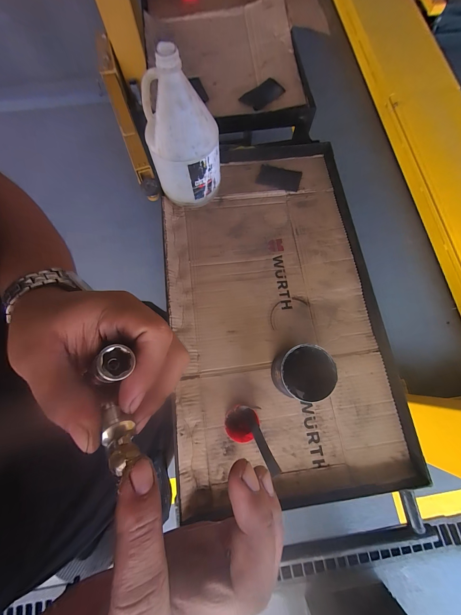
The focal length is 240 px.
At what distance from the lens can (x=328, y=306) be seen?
21.91 inches

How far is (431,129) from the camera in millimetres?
1372

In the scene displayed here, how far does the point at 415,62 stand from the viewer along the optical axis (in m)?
1.341

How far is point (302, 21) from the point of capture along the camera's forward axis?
0.737 m

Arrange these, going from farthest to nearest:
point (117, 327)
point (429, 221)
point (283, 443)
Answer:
point (429, 221) → point (283, 443) → point (117, 327)

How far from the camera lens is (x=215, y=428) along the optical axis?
1.588 feet

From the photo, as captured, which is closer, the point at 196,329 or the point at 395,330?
the point at 196,329

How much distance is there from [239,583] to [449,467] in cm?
107.9

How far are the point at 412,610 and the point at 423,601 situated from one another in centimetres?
6.2

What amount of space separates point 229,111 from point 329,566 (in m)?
1.850

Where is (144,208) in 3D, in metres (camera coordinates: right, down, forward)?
(-0.559, -0.640, 1.593)

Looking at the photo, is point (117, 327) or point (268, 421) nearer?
point (117, 327)

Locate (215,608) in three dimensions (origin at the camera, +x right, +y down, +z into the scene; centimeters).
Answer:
(-0.6, 13.1, 10.4)

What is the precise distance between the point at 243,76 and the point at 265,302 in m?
0.669

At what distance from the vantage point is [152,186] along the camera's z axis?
148.2 cm

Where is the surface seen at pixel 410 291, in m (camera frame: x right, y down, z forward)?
(1.075, -0.089, 1.440)

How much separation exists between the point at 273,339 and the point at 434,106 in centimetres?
175.1

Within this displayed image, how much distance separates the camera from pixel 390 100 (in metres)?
1.478

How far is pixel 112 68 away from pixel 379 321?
87.99 inches

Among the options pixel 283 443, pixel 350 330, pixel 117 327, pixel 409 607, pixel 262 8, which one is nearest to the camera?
pixel 117 327

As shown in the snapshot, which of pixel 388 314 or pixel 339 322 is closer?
pixel 339 322

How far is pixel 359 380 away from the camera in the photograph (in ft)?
1.659

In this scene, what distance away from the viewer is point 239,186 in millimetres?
641
